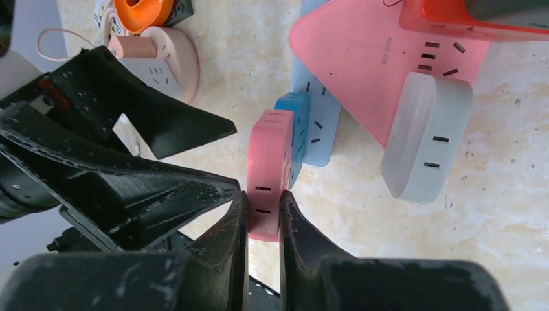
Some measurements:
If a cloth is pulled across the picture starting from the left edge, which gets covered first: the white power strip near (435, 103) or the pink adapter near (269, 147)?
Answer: The pink adapter
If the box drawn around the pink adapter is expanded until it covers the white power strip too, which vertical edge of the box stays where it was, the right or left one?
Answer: Left
